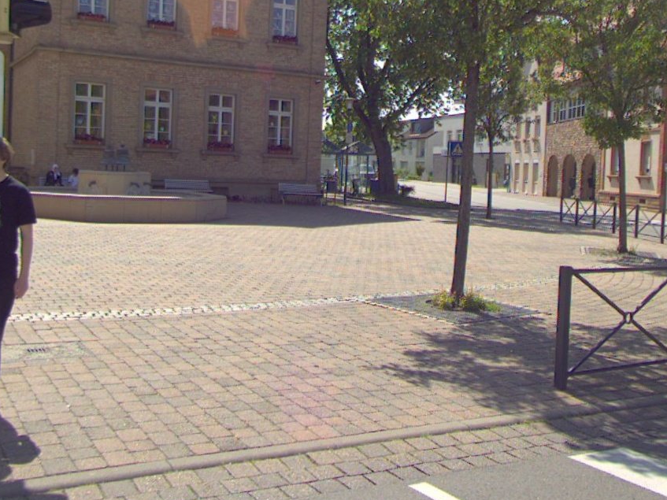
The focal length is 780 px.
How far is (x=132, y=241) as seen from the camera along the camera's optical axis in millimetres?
13606

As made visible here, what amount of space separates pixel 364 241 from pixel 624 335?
7.99m

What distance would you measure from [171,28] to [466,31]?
2144 centimetres

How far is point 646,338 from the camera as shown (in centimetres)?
828

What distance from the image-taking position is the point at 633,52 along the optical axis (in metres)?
16.7

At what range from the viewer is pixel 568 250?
671 inches

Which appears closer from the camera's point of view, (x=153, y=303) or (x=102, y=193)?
(x=153, y=303)

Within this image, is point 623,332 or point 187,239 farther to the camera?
point 187,239

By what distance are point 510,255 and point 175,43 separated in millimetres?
17259

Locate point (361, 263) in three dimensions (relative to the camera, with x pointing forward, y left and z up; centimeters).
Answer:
(1275, -44, -20)

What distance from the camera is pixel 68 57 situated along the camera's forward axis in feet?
85.2

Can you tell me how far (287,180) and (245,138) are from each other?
2369 mm

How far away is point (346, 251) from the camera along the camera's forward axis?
14.1m

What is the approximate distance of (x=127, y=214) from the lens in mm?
18589

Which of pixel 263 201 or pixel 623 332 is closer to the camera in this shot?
pixel 623 332

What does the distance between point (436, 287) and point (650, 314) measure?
259 cm

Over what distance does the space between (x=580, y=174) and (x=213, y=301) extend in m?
45.2

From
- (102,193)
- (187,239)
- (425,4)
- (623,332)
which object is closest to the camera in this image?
(623,332)

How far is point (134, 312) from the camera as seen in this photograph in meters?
7.82

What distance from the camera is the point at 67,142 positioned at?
26219 mm

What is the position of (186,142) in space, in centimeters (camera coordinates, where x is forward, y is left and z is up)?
(2854, 553, 389)

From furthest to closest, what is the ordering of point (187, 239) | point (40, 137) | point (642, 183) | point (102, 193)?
point (642, 183) → point (40, 137) → point (102, 193) → point (187, 239)

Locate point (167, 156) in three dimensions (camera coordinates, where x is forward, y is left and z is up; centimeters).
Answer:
(2817, 618, 333)
